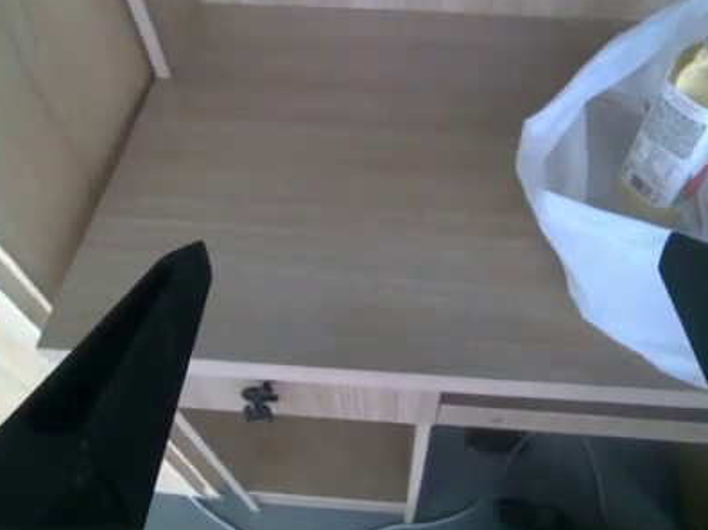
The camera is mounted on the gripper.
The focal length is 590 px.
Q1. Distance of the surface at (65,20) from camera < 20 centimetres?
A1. No

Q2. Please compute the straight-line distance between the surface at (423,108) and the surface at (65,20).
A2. About 33.0 centimetres.

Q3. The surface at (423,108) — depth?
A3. It's 61.1 centimetres away.

